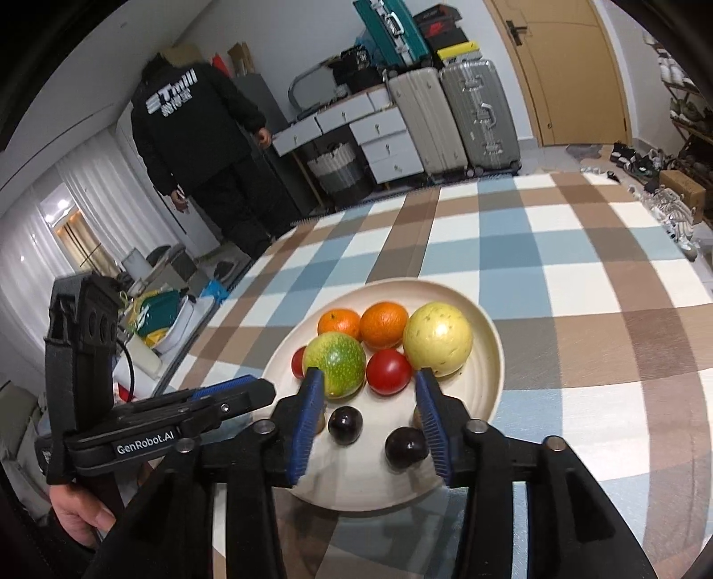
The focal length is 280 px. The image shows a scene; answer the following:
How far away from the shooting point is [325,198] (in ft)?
7.44

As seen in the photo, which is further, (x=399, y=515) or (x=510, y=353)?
(x=510, y=353)

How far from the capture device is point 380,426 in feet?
0.62

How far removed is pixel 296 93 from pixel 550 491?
2744mm

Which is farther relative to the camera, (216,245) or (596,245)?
(216,245)

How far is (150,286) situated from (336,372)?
1.47 m

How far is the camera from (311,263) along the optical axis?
451mm

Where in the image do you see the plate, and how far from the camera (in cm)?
(488,348), 18.3 cm

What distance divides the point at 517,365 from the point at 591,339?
6.9 centimetres

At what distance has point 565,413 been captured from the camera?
139 mm

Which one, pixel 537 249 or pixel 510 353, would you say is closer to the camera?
pixel 510 353

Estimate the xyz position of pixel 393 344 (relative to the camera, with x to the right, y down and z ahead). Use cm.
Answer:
(1.9, 2.9, 22.3)

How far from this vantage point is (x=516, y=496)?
11.9cm

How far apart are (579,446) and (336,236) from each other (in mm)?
480

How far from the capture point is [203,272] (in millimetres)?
1772

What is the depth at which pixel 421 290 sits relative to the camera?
25.3cm

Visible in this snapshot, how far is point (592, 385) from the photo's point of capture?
140 mm

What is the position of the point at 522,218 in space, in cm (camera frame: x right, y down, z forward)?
(20.5, -12.0, 31.1)
